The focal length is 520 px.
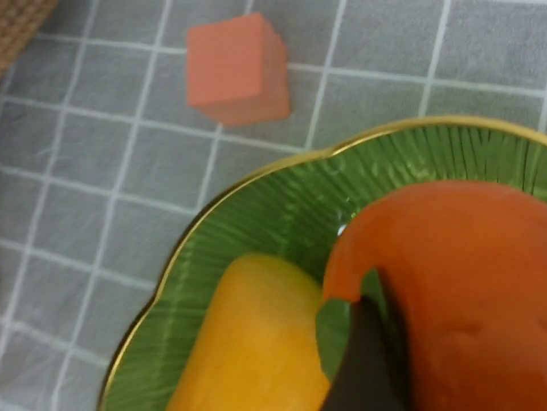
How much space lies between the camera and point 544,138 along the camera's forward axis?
17.2 centimetres

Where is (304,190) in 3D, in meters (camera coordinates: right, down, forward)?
(0.012, -0.006, 0.201)

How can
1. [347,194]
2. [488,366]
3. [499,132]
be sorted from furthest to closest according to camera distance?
[347,194], [499,132], [488,366]

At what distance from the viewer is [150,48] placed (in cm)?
28.7

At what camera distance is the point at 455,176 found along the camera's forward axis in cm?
18.8

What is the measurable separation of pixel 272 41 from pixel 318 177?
74 millimetres

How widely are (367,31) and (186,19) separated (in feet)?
0.327

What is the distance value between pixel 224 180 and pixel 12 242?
0.443 feet

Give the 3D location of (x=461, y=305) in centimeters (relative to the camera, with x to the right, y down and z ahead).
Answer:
(3.1, 1.7, 8.4)

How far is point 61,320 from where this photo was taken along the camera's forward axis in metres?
0.280

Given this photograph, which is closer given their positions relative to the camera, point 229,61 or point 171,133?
point 229,61

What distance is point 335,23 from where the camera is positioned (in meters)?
0.250

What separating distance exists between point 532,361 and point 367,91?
0.180 metres

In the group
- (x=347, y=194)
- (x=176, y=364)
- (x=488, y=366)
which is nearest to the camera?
(x=488, y=366)

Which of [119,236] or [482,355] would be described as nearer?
[482,355]

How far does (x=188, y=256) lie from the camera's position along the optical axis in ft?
0.702

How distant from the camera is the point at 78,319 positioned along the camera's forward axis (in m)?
0.276

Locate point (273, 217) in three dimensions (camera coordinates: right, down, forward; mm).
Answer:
(0, 5, 208)

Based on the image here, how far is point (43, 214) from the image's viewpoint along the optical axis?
29.6 cm

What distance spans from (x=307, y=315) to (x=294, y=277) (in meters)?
0.018

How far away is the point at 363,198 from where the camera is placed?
19.9 centimetres

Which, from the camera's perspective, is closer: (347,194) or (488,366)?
(488,366)

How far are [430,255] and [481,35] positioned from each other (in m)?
0.166
